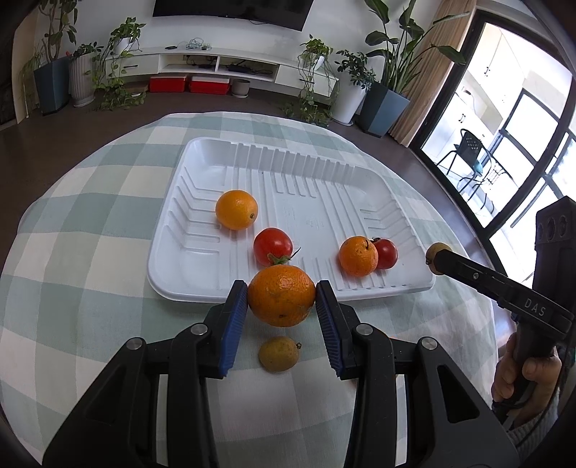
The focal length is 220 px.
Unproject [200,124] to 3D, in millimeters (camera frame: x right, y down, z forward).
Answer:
(-146, -195, 355)

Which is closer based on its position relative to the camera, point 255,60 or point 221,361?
point 221,361

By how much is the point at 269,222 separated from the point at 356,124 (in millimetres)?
2500

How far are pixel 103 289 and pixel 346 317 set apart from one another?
7.47 inches

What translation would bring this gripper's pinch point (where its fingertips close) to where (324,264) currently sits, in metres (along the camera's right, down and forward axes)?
(0.046, 0.000, 0.102)

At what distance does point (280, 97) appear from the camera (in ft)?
6.63

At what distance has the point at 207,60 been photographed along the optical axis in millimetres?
1570

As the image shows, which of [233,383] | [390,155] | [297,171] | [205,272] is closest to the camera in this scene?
[233,383]

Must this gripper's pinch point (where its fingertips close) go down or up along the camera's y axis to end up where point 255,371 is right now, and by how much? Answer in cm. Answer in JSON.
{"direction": "down", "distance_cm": 7.3}

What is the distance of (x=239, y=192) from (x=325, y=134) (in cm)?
34.4

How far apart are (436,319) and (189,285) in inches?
11.41

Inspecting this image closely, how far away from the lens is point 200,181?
0.26m

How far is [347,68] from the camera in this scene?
1681 mm

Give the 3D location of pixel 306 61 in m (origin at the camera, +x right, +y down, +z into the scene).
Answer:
(0.231, -1.525, 1.570)

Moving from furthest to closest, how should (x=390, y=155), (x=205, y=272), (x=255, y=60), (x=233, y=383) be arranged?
(x=390, y=155) > (x=255, y=60) > (x=205, y=272) > (x=233, y=383)

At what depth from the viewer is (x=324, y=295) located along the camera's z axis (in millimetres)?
100

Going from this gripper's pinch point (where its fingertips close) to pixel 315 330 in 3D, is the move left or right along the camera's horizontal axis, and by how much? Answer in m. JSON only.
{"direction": "right", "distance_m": 0.031}

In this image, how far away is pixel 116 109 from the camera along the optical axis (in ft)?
4.15

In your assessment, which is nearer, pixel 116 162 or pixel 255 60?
pixel 116 162

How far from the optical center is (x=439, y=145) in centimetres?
233.2

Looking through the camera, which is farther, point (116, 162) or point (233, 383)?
point (116, 162)

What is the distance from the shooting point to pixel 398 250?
277 millimetres

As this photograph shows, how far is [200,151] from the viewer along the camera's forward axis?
0.27 meters

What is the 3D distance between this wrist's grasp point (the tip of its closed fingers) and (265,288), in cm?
2.4

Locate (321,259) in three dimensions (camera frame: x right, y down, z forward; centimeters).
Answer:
(4.4, 3.0, 23.5)

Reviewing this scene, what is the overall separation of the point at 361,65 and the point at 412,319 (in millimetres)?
2293

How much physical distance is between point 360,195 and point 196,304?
0.29 m
